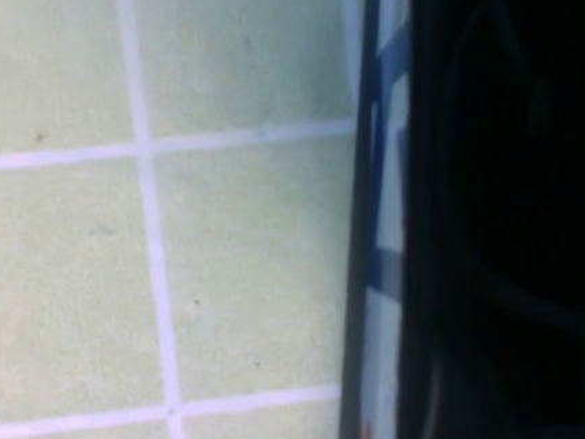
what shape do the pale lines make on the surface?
they cross to form a grid of squarish boxes.
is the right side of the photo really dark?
yes, it's nearly black
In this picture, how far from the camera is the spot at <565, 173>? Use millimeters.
141 millimetres.
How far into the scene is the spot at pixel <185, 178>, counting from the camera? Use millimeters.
151 millimetres.
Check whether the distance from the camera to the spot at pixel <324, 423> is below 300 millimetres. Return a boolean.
True
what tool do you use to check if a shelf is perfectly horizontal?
a spirit level
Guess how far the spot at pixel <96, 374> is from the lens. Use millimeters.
150 millimetres.
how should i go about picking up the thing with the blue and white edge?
close in slowly and grip it gently, since it's hard to tell how sturdy it is.
